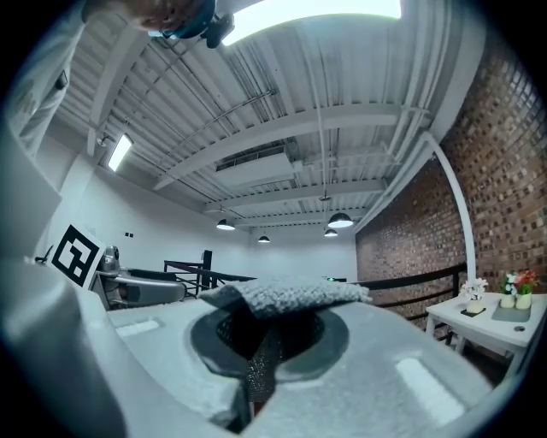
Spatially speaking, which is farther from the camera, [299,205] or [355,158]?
[299,205]

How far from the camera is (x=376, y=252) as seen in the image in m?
3.291

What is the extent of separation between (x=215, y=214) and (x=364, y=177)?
205.22 inches

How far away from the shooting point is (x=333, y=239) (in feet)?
18.215

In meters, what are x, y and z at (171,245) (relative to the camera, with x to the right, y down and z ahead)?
(-3.141, 0.758, 3.296)

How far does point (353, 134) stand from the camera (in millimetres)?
1649

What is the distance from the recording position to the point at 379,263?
10.061ft

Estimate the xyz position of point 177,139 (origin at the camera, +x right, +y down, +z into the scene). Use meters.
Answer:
(-1.757, -1.485, 1.780)

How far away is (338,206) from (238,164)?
3.772 meters

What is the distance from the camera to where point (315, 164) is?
6.827 feet

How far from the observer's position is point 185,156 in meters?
2.215

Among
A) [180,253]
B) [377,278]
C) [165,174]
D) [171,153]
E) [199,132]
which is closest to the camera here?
[199,132]

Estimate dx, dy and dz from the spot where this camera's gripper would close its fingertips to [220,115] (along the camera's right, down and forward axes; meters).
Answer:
(-0.743, -1.538, 1.330)

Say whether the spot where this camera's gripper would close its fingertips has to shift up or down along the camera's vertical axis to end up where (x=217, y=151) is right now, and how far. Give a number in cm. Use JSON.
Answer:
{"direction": "up", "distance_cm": 115.1}

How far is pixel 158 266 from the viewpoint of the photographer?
9.276ft

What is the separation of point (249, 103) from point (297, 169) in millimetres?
1262

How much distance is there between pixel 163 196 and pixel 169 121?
2.489 meters

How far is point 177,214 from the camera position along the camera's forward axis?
3548mm

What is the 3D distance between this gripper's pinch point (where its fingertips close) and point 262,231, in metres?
6.484

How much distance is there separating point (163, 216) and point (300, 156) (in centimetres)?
398.9

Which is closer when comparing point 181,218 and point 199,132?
point 199,132

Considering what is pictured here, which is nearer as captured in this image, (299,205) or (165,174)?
(165,174)

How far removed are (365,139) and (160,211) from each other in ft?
16.789

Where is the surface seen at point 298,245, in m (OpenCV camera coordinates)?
(1.129, 1.125, 5.924)

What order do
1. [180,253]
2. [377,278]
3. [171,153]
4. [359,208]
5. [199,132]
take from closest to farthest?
[199,132], [171,153], [377,278], [180,253], [359,208]

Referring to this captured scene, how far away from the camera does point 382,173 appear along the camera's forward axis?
7.882 feet

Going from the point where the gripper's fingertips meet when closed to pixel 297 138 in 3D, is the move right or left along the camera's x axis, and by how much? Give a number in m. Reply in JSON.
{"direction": "right", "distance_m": 0.371}
